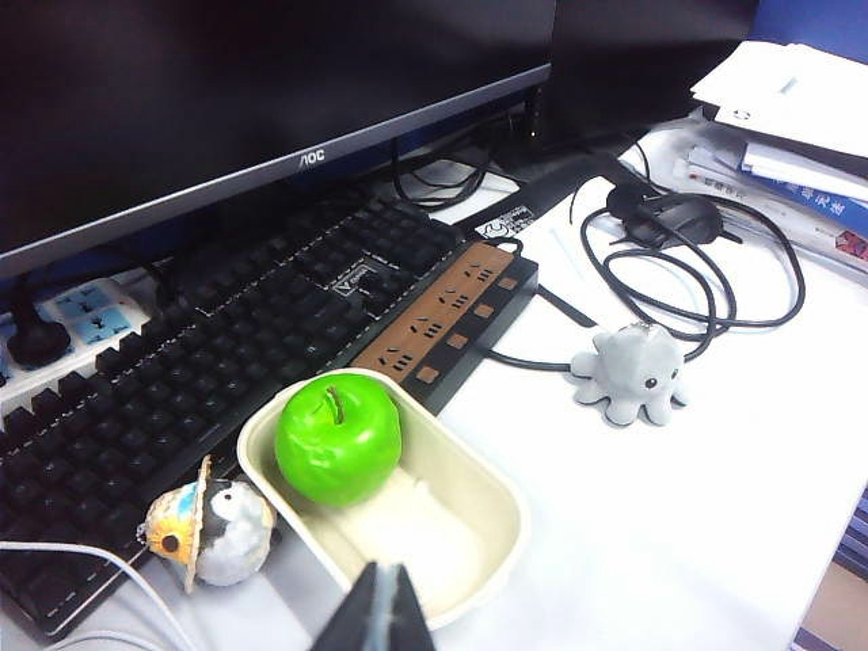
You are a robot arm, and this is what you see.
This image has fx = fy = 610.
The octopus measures 3.3 inches across.
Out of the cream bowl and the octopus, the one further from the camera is the octopus.
